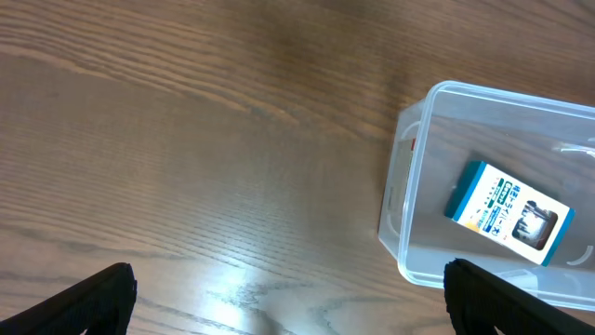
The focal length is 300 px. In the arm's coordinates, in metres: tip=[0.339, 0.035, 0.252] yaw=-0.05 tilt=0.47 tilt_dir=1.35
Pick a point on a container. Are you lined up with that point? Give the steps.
Container: at (527, 133)
Spot straight below the gripper: (279, 196)
Gap right in the picture ≈ 0.311 m
Gap up in the picture ≈ 0.080 m
Picture right, in the arm's axes = (cos(yaw), sin(yaw)) = (cos(-0.05), sin(-0.05)) = (0.999, -0.050)
Picture up, in the arm's axes = (-sin(yaw), cos(yaw)) = (0.050, 0.999)
Move = gap right × picture right + gap up × picture up = 0.311 × (0.999, -0.050) + 0.080 × (0.050, 0.999) = (0.315, 0.064) m
New position = tip + move = (0.339, 0.035) + (0.315, 0.064) = (0.654, 0.099) m
Distance to move = √(0.315² + 0.064²) = 0.321 m
Lined up (within 0.02 m)? 0.321 ≥ 0.02, so no
